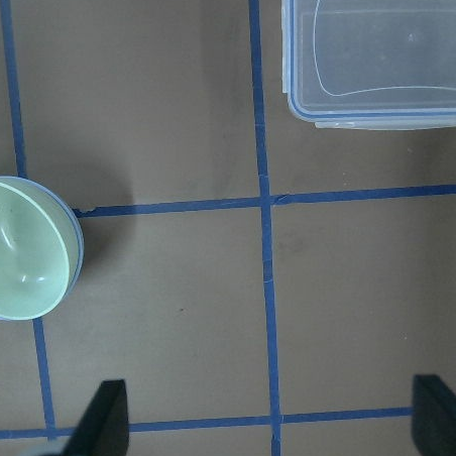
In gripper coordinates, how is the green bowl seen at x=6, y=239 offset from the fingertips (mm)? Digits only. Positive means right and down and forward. (-241, -2, +316)
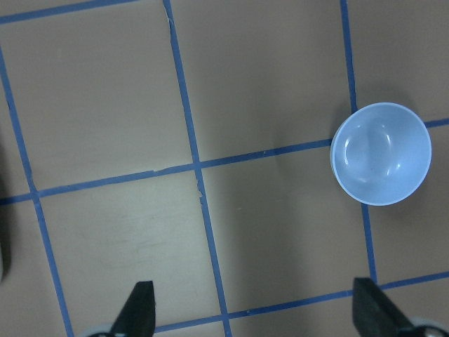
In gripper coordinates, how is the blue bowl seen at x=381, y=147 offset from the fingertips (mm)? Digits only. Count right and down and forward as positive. (+212, -53, +326)
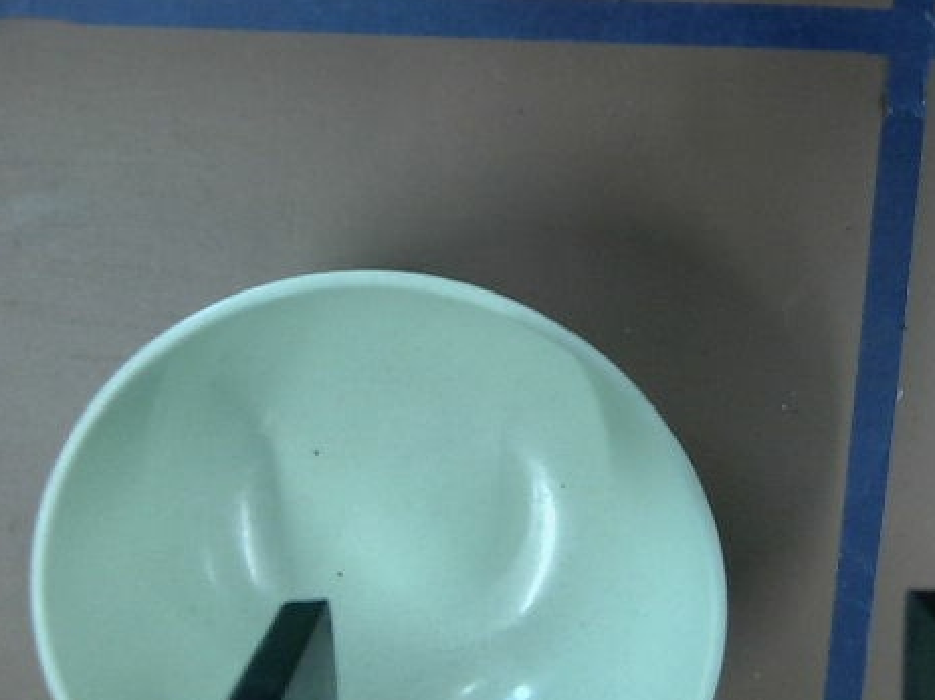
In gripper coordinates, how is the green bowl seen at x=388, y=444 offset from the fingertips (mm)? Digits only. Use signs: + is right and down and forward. (-49, -10, +68)
